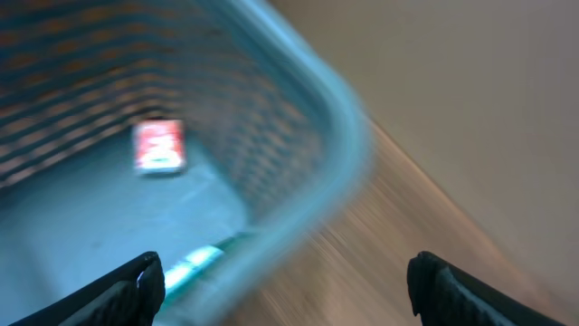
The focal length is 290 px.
- Operator question: how far should I jog the arm left/right and up/down to center on the basket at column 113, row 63? Measure in centimetres. No need to be exact.
- 20cm left / 3cm up
- From the fingertips, how far forward (along the gripper axis) is the basket? Measure in centimetres. No need to be exact.
- 27cm
